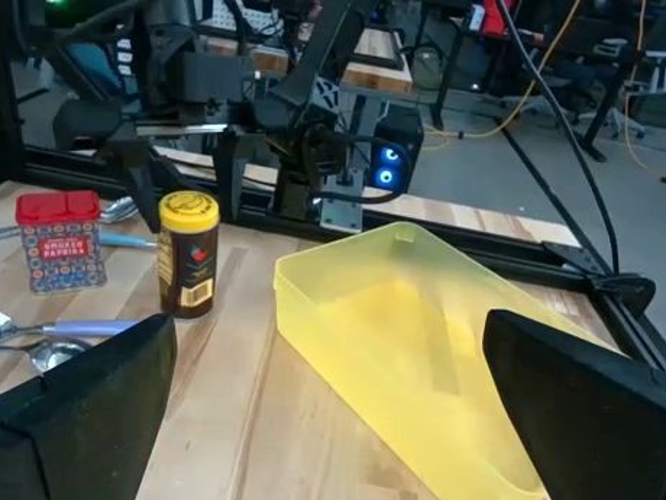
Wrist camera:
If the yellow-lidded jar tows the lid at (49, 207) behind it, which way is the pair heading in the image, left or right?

right

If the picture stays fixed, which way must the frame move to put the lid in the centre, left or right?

left

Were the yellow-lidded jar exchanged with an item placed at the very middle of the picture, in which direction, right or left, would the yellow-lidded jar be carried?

right

